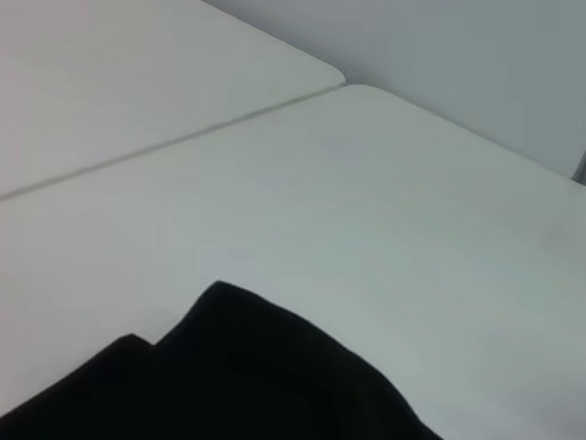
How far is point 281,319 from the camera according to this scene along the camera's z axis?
452mm

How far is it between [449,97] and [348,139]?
146mm

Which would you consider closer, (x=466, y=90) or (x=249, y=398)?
(x=249, y=398)

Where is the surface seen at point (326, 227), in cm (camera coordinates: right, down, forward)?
(1.9, 0.4, 58.8)

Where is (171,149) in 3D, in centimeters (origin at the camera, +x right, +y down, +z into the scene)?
(-7.1, -4.2, 61.5)

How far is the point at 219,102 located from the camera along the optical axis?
0.704m

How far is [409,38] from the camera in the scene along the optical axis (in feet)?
2.720

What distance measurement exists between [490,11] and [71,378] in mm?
512

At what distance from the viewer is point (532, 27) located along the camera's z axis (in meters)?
0.780

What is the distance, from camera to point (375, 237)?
0.594 metres

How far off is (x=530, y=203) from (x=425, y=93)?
0.157m

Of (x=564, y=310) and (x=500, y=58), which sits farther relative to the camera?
(x=500, y=58)

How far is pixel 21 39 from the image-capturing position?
0.687 meters

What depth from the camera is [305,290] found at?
0.515m

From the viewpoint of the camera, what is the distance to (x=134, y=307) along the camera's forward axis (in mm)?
456

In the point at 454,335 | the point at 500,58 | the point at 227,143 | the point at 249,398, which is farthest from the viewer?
the point at 500,58

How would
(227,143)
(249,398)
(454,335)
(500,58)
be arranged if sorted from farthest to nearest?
1. (500,58)
2. (227,143)
3. (454,335)
4. (249,398)

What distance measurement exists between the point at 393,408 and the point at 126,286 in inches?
5.25

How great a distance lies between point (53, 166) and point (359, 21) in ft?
1.222

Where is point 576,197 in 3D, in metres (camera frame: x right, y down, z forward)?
(0.213, -0.017, 0.766)

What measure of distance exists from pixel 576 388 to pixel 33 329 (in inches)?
10.44

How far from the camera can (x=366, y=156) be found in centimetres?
70.4

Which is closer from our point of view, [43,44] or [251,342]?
[251,342]
